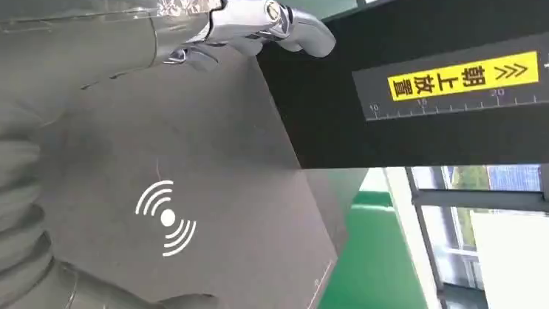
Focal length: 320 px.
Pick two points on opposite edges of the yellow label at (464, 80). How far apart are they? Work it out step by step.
Physical span ≈ 1.8 cm
Opposite edges: (462, 64), (466, 92)
Span in the image = √((466 - 462)² + (92 - 64)²) = 28 px
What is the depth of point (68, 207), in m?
0.159
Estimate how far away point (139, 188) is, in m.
0.191
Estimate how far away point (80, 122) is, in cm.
16.6
